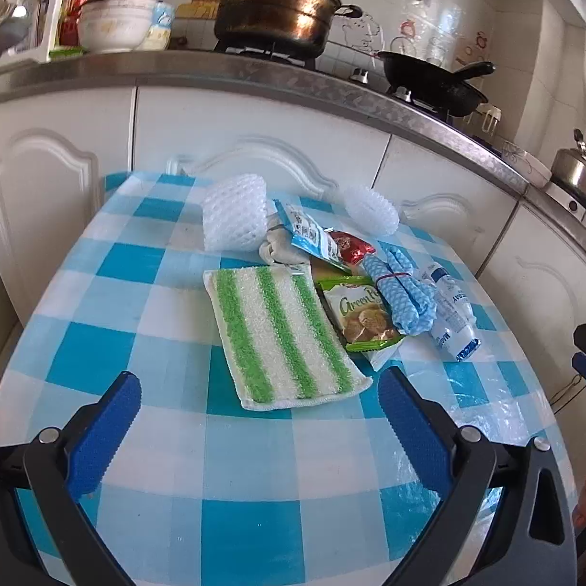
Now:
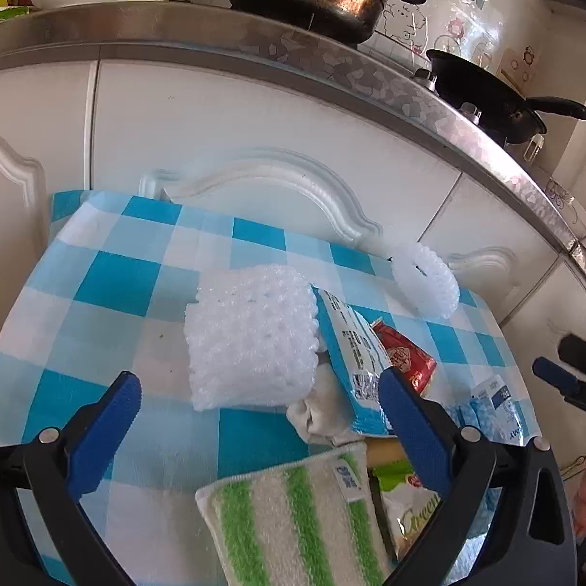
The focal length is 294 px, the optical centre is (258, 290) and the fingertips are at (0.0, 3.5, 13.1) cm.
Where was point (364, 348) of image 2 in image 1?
[303, 217]
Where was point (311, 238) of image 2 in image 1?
[286, 193]
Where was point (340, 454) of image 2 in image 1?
[291, 265]
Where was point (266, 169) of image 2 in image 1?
[250, 149]
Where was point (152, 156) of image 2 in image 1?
[175, 146]
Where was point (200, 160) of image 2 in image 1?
[206, 147]
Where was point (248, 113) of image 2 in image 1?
[234, 114]
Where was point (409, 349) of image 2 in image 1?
[349, 238]
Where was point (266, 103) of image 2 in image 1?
[245, 107]
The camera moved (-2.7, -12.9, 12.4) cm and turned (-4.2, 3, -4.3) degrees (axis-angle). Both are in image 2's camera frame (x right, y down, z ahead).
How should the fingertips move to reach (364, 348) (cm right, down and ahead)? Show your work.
In image 1: (303, 217)
Lens distortion: small
With the camera's turn undone = (303, 217) rotated by (4.2, -3, 4.3) degrees = (294, 197)
Disparity in y = 197 - 348 = -151 px
Pixels from centre = 197 - 290 = -93 px
Depth = (focal length · move down - pixels from centre · move ahead) / disparity = (294 · (-12.9) - (-93) · 12.4) / (-151) = (-3792.6 - (-1153.2)) / (-151) = -2639.4 / (-151) = 17.5 cm
Right of the camera ≈ 6.6 cm
Down from the camera ≈ 3.7 cm
Offset = (right, down, depth) - fingertips = (6.6, 3.7, 17.5) - (0.0, 3.5, 13.1) = (6.6, 0.2, 4.4) cm
Between the fingers? no
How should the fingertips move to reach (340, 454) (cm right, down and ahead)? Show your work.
In image 1: (291, 265)
Lens distortion: too large to triangulate
Depth by eye ≈ 13.8 cm
Right of the camera ≈ 4.4 cm
Down from the camera ≈ 9.0 cm
Offset = (right, down, depth) - fingertips = (4.4, 9.0, 13.8) - (0.0, 3.5, 13.1) = (4.4, 5.5, 0.7) cm
Between the fingers? no
